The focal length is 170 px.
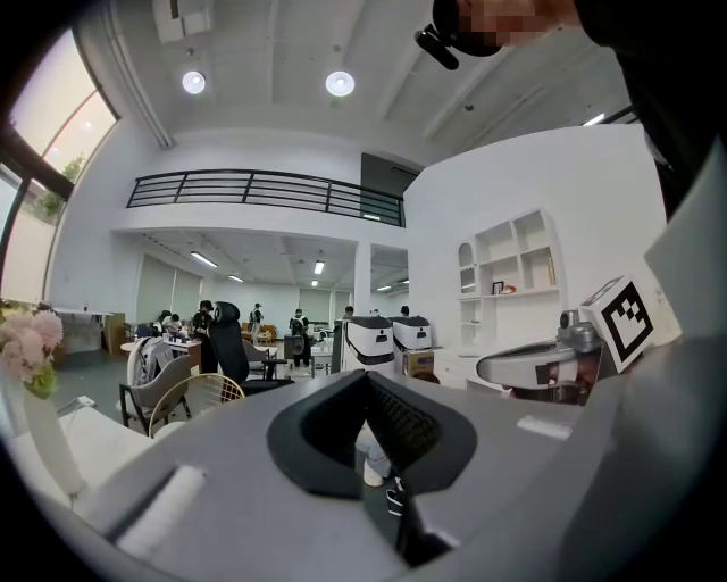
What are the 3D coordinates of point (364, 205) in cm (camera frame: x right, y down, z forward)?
(4.6, -169.2, 332.5)

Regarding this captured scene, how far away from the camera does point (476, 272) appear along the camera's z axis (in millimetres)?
1486

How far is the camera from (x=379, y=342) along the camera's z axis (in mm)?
1793

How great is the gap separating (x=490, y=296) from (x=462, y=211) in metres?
1.191

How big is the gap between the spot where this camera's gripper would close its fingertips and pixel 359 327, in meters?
1.721

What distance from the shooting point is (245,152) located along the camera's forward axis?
2.651 metres

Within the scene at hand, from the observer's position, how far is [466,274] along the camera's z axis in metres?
1.658

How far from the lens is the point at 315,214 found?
9.093ft

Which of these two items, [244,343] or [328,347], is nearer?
[244,343]

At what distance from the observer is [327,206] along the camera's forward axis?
9.897ft

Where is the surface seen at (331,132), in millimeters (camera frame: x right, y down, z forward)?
(-709, -3594, 3144)

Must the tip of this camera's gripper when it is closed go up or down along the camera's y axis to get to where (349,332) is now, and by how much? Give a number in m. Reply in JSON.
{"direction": "down", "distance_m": 0.444}

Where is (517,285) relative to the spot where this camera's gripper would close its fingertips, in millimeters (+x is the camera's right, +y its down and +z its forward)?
(1445, -69, 1173)

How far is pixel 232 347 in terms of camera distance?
1.134 metres

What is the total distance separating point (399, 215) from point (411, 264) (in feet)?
4.070

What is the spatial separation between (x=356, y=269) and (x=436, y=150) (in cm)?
460.4

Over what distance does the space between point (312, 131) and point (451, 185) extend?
3.327 metres

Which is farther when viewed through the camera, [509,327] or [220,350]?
[509,327]

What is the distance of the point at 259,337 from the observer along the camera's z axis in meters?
5.460

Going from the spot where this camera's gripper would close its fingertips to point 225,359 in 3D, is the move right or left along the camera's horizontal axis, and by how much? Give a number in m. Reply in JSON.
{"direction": "left", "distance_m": 0.982}

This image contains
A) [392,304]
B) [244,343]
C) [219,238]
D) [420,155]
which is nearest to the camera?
[244,343]

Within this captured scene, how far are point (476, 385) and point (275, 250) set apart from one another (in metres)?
4.237

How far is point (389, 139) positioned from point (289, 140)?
8.079 ft

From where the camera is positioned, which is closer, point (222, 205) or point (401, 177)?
point (222, 205)

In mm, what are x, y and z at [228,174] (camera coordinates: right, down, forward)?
(-2605, -2221, 2501)

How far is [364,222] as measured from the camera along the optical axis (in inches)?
118.79

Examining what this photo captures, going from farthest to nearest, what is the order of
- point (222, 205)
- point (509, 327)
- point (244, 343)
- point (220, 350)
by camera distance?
1. point (222, 205)
2. point (244, 343)
3. point (509, 327)
4. point (220, 350)
